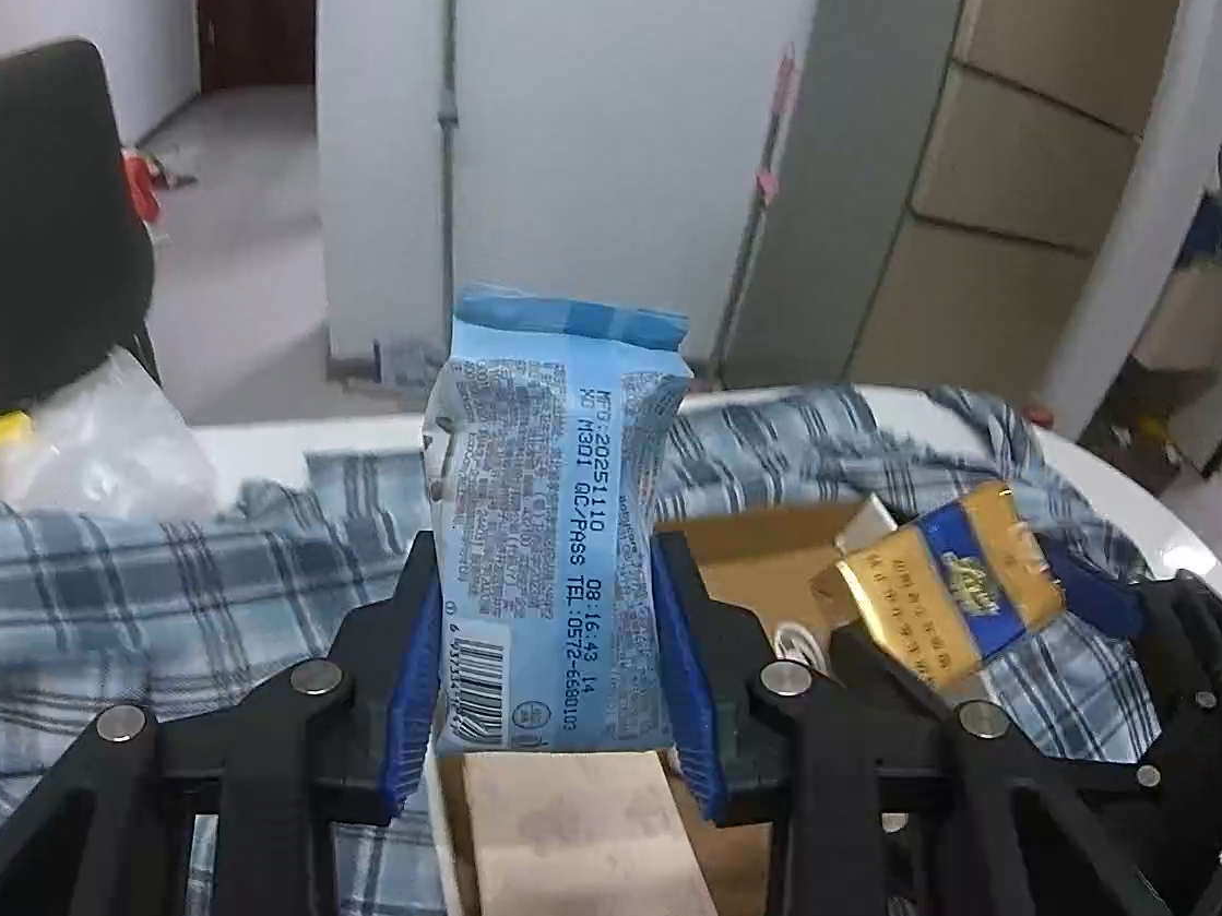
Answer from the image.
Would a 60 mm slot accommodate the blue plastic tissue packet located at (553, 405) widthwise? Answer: Yes
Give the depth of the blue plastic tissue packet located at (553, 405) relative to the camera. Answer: Maybe 10.7 cm.
